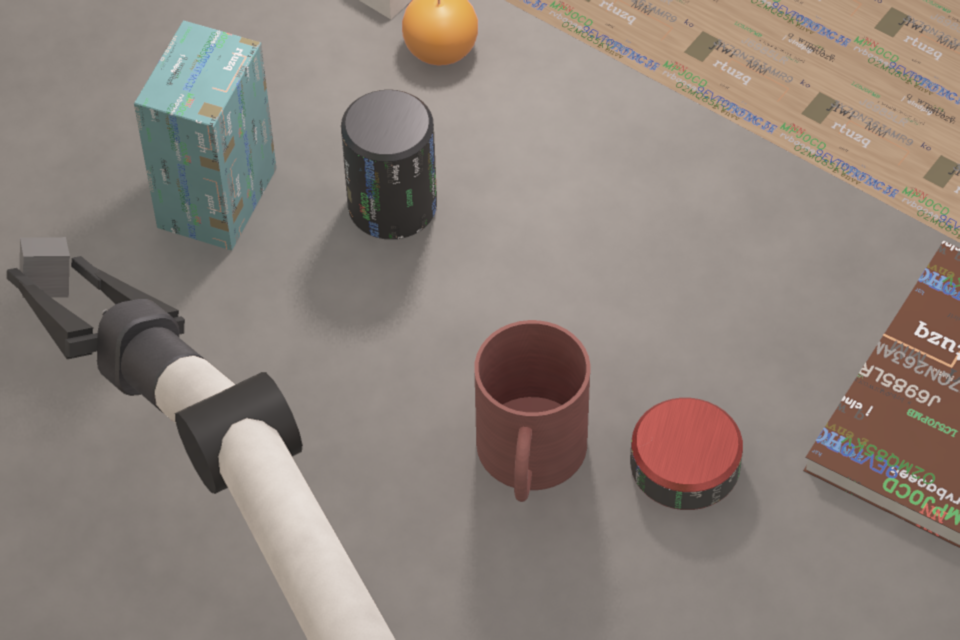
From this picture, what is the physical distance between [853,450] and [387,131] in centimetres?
44.2

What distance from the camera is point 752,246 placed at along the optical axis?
2122 millimetres

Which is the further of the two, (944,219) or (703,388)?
(944,219)

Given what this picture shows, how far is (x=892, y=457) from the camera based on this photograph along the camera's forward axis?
197.9 centimetres

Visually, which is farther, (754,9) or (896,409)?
(754,9)

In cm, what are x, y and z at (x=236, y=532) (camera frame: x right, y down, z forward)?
(-18.5, 16.1, 197.1)

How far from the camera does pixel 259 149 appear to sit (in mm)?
2117

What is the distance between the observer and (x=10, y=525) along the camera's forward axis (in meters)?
1.977

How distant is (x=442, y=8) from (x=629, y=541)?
20.11 inches

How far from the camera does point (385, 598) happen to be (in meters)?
1.937

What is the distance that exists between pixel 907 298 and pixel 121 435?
0.630 meters

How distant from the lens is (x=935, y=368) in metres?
2.026

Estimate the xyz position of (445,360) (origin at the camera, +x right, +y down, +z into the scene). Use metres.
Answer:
(-0.027, 0.032, 2.061)

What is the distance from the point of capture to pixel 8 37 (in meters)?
2.264

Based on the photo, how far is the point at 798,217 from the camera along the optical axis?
7.017 feet

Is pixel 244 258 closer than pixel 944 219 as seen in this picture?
Yes

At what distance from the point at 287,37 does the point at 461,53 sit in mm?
160
